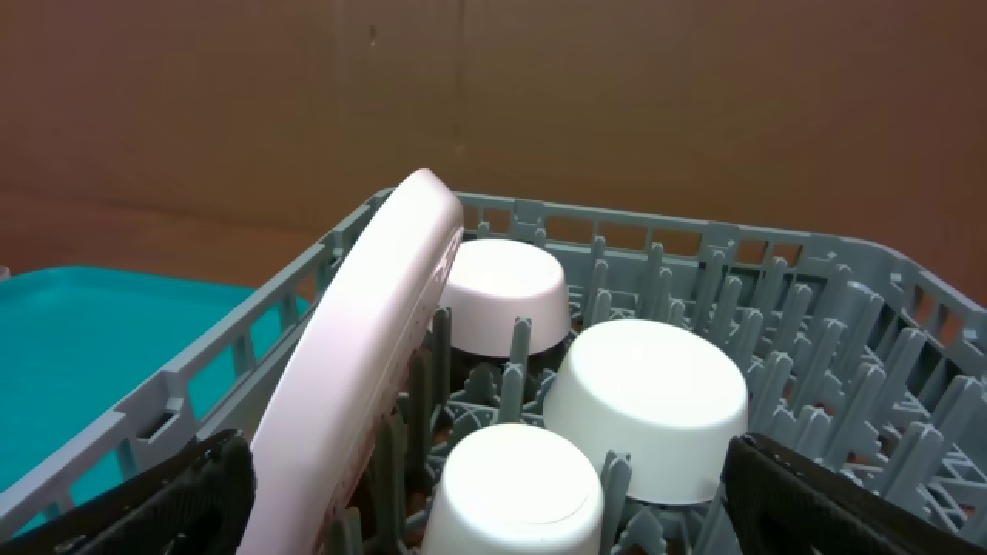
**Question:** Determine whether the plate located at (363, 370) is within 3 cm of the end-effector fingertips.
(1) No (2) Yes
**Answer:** (1) No

